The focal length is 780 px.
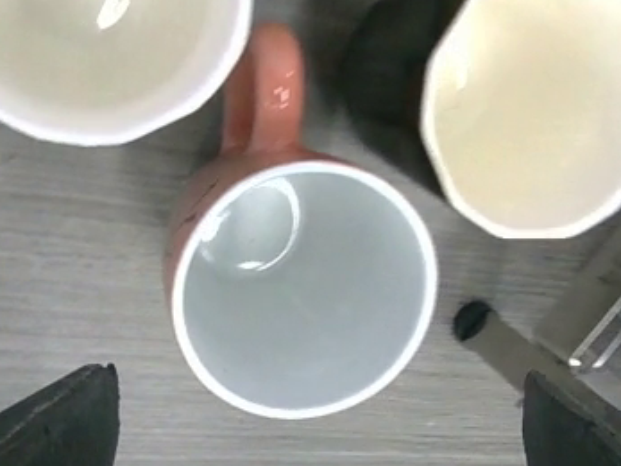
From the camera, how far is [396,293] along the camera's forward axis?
253 mm

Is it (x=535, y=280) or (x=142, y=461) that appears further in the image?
(x=535, y=280)

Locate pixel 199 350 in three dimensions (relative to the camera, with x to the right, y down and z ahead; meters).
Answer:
(-0.033, 0.035, 0.228)

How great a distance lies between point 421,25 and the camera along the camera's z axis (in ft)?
0.756

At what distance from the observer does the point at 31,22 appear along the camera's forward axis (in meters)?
0.278

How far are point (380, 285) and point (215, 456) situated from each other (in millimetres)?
142

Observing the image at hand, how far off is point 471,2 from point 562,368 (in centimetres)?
16.0

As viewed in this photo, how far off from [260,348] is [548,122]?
0.123 metres

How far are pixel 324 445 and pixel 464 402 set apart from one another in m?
0.075

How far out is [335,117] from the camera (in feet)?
1.073

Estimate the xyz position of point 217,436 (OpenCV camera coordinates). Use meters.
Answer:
(-0.042, 0.093, 0.351)

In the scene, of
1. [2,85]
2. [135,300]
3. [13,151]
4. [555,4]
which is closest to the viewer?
[2,85]

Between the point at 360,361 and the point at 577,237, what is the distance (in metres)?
0.173

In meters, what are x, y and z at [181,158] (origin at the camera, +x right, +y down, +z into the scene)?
(-0.051, -0.029, 0.314)

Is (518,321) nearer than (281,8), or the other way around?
(281,8)

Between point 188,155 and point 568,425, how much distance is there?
224mm

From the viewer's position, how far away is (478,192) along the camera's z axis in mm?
241

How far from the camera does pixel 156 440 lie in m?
0.343

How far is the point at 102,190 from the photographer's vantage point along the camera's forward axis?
30.9 centimetres

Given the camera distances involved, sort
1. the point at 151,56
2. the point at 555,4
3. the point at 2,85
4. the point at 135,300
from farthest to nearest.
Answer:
the point at 135,300, the point at 555,4, the point at 151,56, the point at 2,85

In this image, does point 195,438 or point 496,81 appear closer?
point 496,81

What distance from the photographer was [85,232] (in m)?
0.311

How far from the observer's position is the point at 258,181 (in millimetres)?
218
